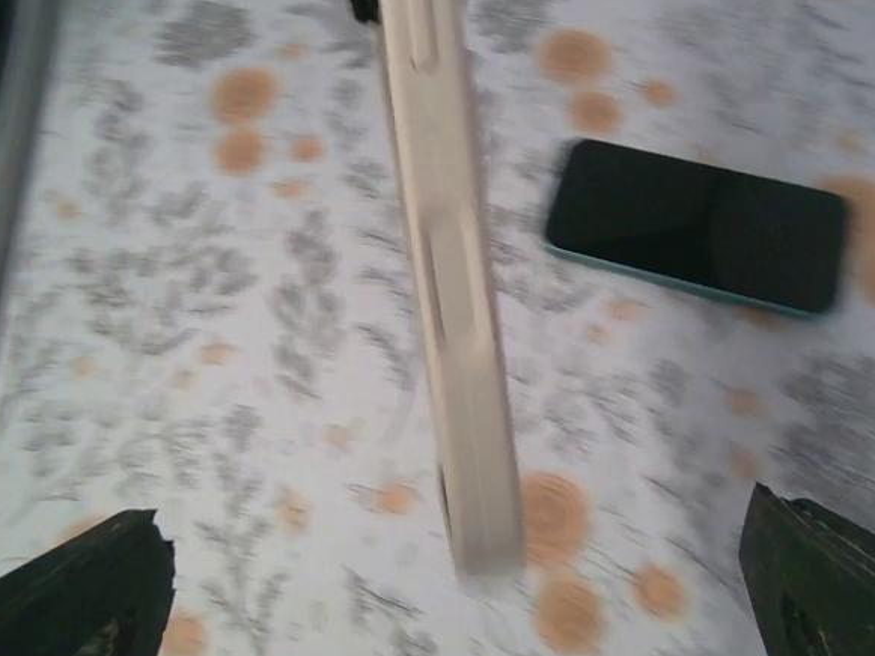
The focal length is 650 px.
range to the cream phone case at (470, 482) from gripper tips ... 0.4 in
